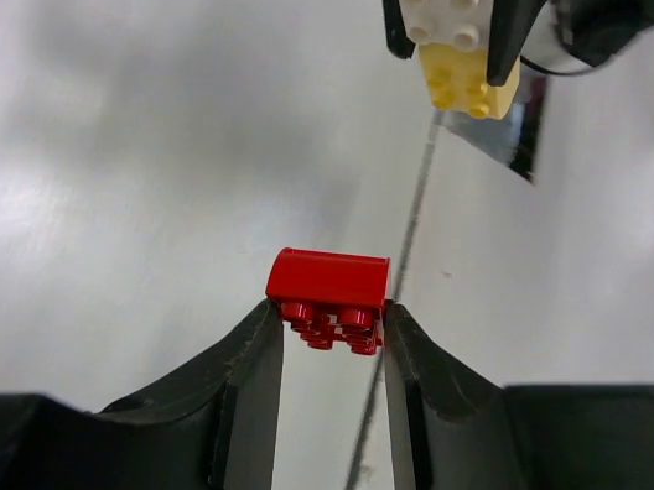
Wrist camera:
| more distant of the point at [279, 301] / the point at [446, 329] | point at [446, 329] |
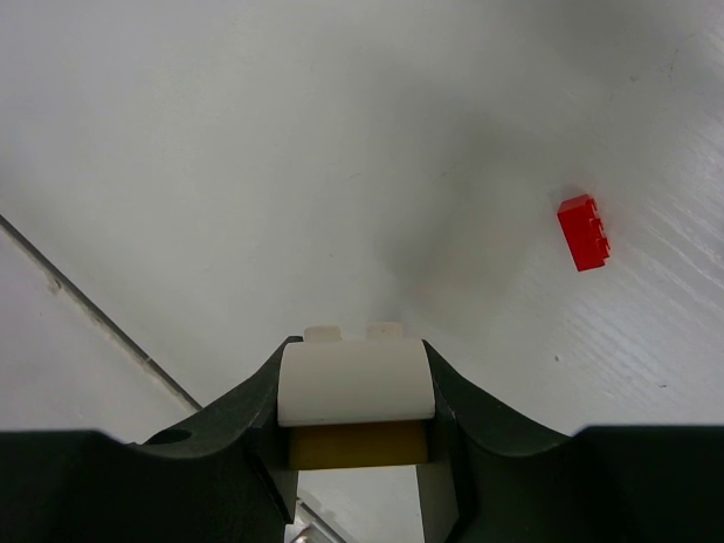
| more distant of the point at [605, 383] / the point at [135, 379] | point at [135, 379] |
